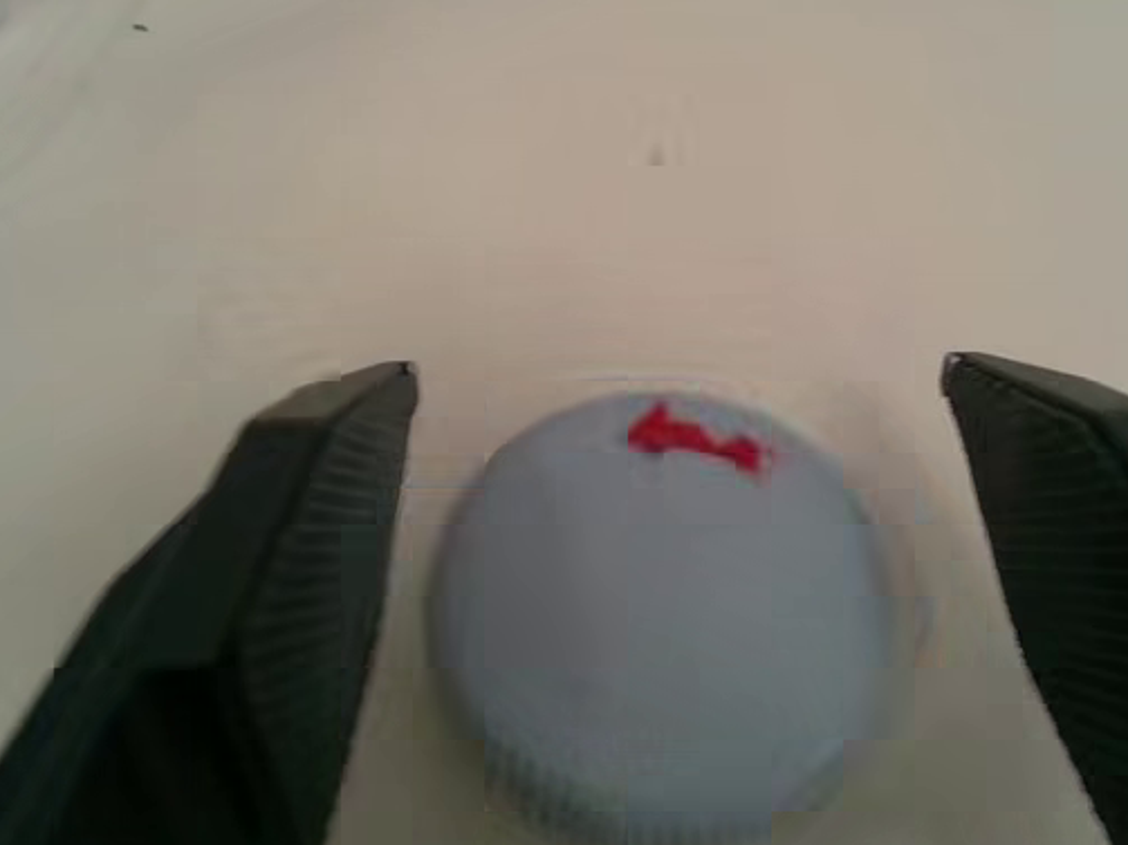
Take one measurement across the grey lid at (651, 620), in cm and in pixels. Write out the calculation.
True size ~ 4.8 cm
Endpoints: (429, 643), (891, 596)
Apparent size = sqrt((891 - 429)**2 + (643 - 596)**2) = 464 px
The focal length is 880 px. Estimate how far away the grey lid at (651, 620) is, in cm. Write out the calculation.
Depth = focal length * true size / apparent size = 880 * 4.8 / 464 = 9.1 cm
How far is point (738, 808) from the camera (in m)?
0.08
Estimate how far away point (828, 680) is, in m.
0.08
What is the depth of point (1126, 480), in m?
0.07
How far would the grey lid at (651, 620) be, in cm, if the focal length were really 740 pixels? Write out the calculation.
Depth = focal length * true size / apparent size = 740 * 4.8 / 464 = 7.7 cm
